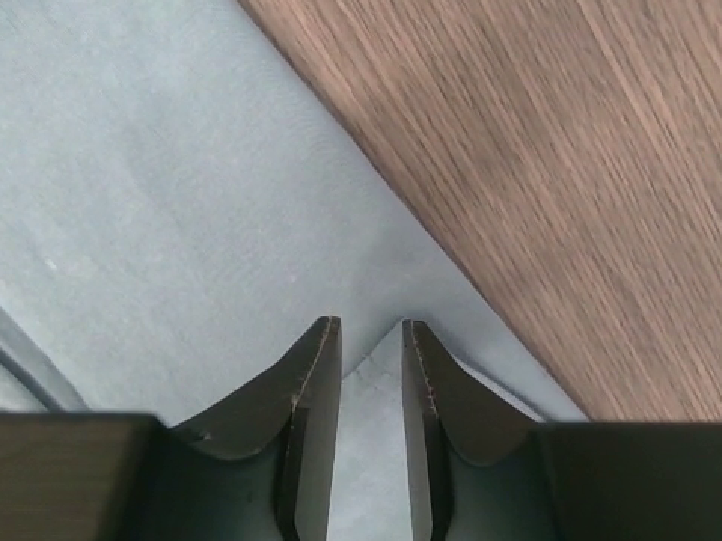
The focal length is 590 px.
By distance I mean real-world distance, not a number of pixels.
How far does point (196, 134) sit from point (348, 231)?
5.0 centimetres

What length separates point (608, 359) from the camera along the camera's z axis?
187mm

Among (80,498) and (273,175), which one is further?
(273,175)

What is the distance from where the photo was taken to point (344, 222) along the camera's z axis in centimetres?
17.2

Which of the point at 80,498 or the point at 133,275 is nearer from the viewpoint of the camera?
the point at 80,498

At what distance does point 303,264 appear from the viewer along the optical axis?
0.176m

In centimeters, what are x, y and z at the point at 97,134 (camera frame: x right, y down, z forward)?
(-7.3, -3.8, 16.4)

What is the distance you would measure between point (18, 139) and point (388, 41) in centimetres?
10.5

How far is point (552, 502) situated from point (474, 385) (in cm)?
6.6

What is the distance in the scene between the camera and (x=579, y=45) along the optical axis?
0.160 metres

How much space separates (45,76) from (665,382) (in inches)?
8.14

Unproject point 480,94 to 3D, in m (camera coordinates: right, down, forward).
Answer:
(0.033, -0.049, 0.163)

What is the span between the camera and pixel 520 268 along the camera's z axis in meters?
0.178

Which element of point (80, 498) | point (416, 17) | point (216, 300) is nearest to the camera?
point (80, 498)

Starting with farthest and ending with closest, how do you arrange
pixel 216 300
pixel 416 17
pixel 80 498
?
1. pixel 216 300
2. pixel 416 17
3. pixel 80 498

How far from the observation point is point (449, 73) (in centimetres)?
16.1

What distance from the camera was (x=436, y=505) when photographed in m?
0.061

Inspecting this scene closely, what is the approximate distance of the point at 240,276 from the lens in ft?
0.579

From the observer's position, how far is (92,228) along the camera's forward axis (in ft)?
0.562

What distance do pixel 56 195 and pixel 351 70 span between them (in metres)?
0.091

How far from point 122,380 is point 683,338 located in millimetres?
177

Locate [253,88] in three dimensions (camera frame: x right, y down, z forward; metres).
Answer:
(-0.029, -0.050, 0.161)

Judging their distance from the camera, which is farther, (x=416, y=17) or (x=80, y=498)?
(x=416, y=17)
